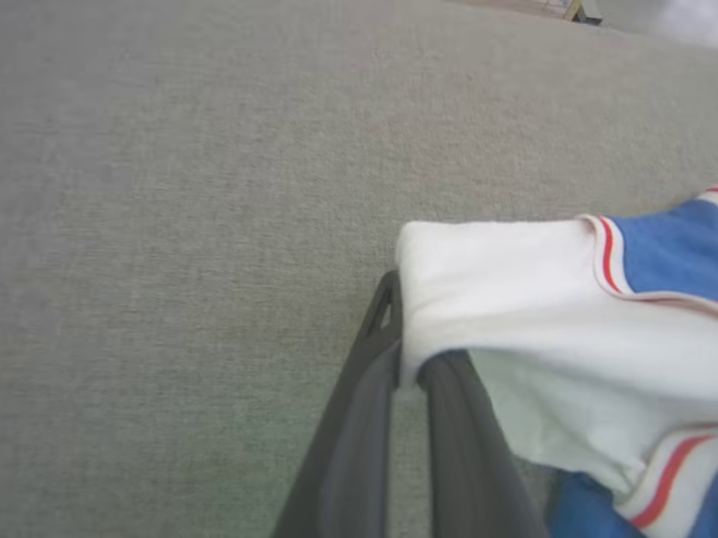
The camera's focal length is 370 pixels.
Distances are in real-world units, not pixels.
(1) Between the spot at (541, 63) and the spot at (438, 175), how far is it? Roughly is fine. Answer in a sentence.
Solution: Measured point to point, the spot at (438, 175) and the spot at (541, 63) are 12cm apart.
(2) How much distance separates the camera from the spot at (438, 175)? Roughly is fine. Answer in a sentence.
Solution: Measured from the camera, the spot at (438, 175) is 17cm away.
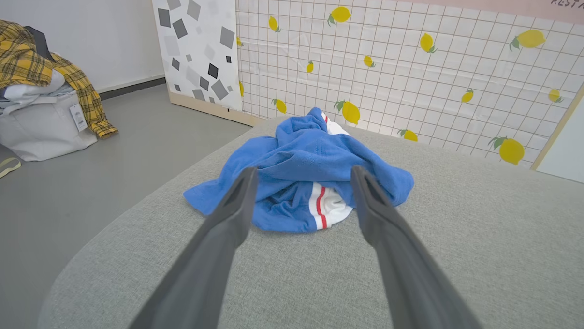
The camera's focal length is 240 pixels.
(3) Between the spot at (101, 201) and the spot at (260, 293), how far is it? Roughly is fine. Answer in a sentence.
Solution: Measured point to point, the spot at (260, 293) and the spot at (101, 201) are 88cm apart.
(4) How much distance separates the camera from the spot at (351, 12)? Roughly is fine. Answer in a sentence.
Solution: Measured from the camera, the spot at (351, 12) is 80cm away.
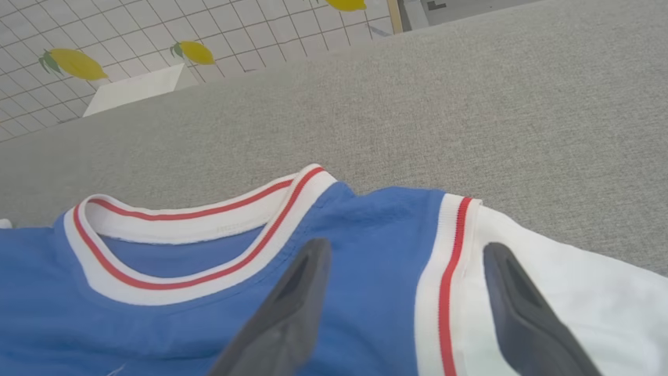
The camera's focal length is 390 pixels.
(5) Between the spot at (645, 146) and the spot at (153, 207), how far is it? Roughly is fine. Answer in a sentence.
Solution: Measured point to point, the spot at (153, 207) and the spot at (645, 146) are 30cm apart.
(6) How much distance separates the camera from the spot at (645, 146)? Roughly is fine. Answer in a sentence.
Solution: Measured from the camera, the spot at (645, 146) is 19cm away.
